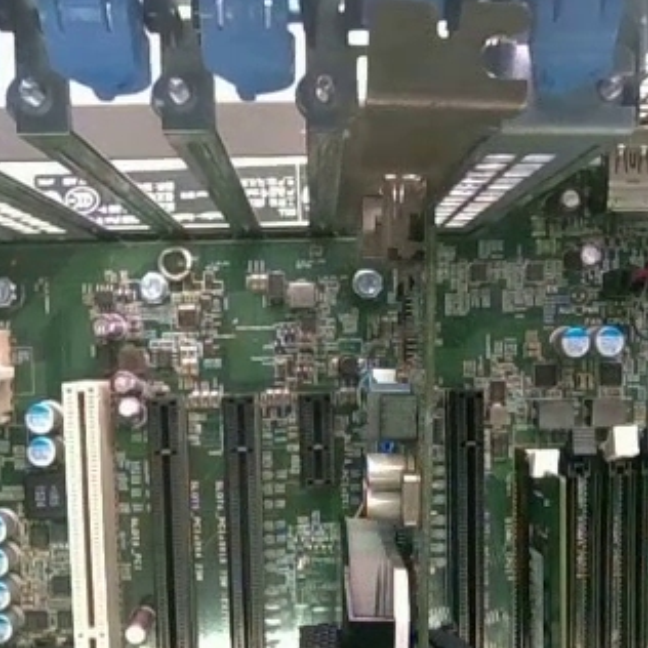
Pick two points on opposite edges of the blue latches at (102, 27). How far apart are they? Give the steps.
Real span ~ 1.2 cm
Endpoints: (46, 39), (143, 20)
Span in pixels = sqrt((143 - 46)**2 + (39 - 20)**2) = 99 px
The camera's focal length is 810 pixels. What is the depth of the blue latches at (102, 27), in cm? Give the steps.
Depth = focal length * real span / span in pixels = 810 * 1.2 / 99 = 9.8 cm
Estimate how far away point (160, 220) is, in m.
0.20
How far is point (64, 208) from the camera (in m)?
0.18
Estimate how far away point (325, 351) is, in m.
0.22
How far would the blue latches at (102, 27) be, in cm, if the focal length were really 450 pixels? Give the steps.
Depth = focal length * real span / span in pixels = 450 * 1.2 / 99 = 5.5 cm
